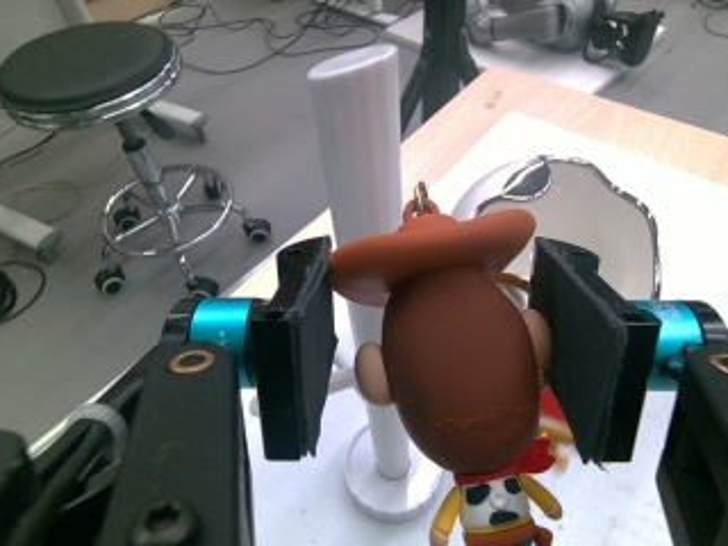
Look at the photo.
What's the z-distance of the spot at pixel <267, 123> from the camera? Use cm. Round it. Tell me briefly. -> The camera is 162 cm from the spot at pixel <267, 123>.
What's the z-distance of the spot at pixel <199, 274> from the camera? Use cm. Round it. Tell me briefly. -> The camera is 123 cm from the spot at pixel <199, 274>.
What's the z-distance of the spot at pixel <476, 35> from the camera? Use cm. Round it. Tell me briefly. -> The camera is 179 cm from the spot at pixel <476, 35>.
What's the z-distance of the spot at pixel <287, 367> from the camera? Use cm. Round it. Tell me briefly. -> The camera is 8 cm from the spot at pixel <287, 367>.
